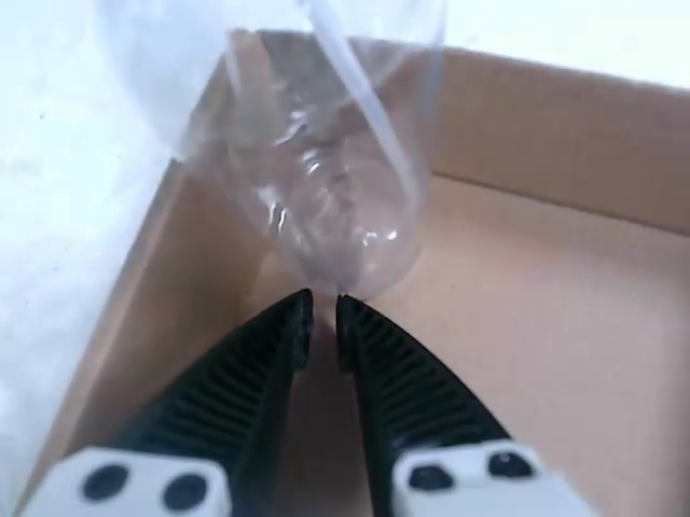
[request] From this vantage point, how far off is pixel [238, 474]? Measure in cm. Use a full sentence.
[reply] Along the camera's viewing axis, pixel [238, 474] is 7.6 cm out.
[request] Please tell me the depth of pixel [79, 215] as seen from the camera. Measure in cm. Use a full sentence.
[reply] Pixel [79, 215] sits 15.7 cm from the camera.
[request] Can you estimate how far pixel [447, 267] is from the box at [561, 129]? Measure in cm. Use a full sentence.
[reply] Measured point to point, the box at [561, 129] and pixel [447, 267] are 4.8 cm apart.
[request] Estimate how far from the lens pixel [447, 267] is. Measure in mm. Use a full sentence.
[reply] The range from the camera to pixel [447, 267] is 142 mm.
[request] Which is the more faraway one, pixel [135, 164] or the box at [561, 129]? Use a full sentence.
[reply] Between pixel [135, 164] and the box at [561, 129], the one lying at greater depth is pixel [135, 164].
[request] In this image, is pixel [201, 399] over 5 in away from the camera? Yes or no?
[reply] No.
